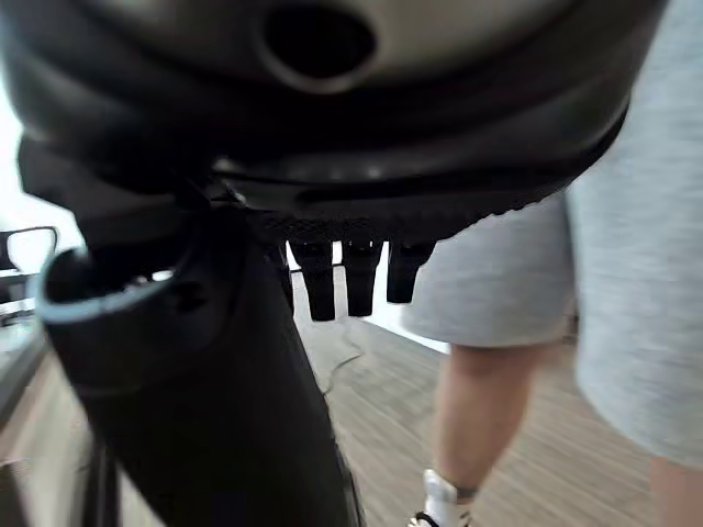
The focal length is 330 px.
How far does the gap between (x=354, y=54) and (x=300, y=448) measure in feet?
0.23

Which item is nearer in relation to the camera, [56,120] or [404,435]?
[56,120]

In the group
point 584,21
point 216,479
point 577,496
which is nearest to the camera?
point 584,21

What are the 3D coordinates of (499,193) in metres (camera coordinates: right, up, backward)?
(0.027, 0.015, -0.061)

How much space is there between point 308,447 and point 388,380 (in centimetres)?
112.9

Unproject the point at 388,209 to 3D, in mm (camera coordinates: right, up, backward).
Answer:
(8, 13, -66)

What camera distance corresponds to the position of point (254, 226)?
0.221 feet

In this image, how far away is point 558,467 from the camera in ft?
2.45

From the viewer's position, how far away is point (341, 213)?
63 mm

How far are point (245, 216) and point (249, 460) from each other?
0.05 meters

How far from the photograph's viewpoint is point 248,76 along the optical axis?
0.04m

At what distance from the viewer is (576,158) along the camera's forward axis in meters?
0.06

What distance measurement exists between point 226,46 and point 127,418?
5.8cm

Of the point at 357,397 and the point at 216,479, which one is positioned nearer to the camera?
the point at 216,479

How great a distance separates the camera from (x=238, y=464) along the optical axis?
6.4 cm

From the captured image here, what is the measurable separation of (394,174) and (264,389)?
4.5 cm

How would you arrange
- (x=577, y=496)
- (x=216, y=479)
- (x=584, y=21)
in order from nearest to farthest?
(x=584, y=21) → (x=216, y=479) → (x=577, y=496)

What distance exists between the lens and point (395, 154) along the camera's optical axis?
0.173 ft

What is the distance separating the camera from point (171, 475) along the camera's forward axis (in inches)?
2.36

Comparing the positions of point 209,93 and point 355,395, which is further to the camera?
point 355,395

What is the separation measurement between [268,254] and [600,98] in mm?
67

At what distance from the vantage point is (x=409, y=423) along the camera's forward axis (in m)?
0.94

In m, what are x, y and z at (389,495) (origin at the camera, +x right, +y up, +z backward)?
(0.089, -0.497, -0.750)
